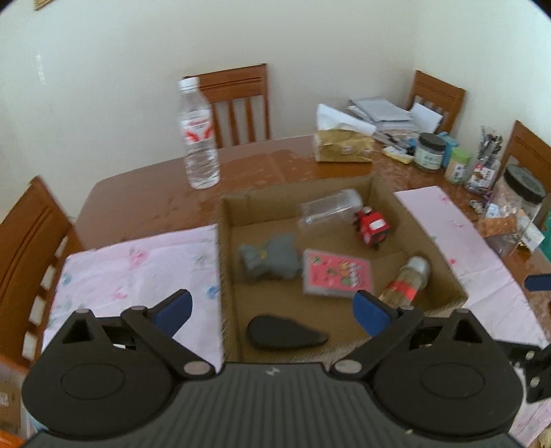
Is the grey toy more than 0.7 inches in width? Return a boolean.
Answer: true
Looking through the camera, how would the pink card pack at pixel (328, 274) have to move, left/right, up/down and forward/back, to end up at the cardboard box at pixel (253, 216)?
Answer: left by 3.7 inches, up by 2.8 inches, forward by 4.1 inches
What is the camera-frame offset (left/right, up/down, forward/back) of the grey toy at pixel (276, 258) relative to the pink card pack at pixel (328, 274)?
Answer: left by 2.3 inches, up by 0.7 inches, forward by 0.5 inches
